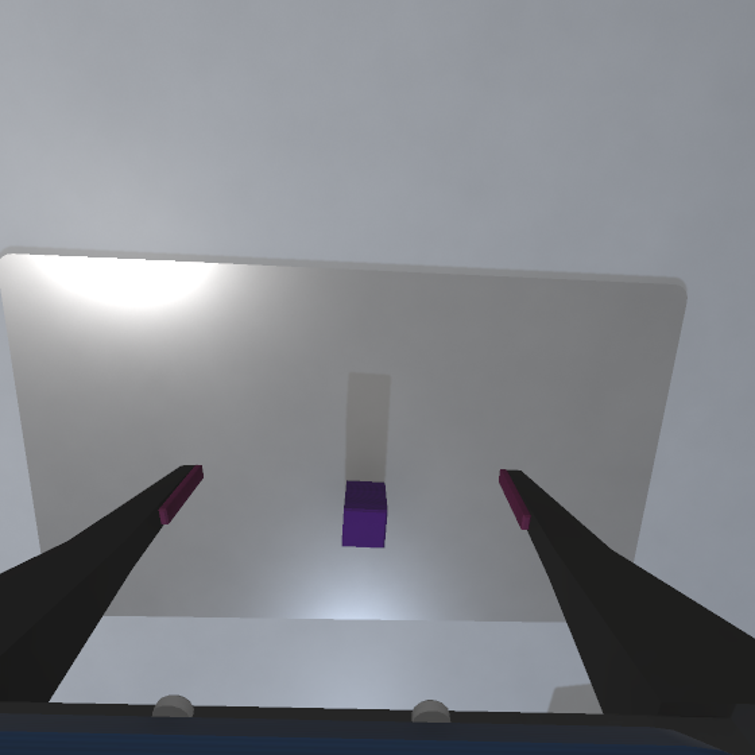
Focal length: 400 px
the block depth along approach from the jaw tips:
59 mm
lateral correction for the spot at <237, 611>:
left
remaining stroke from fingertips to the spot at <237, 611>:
79 mm
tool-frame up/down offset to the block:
down 62 mm
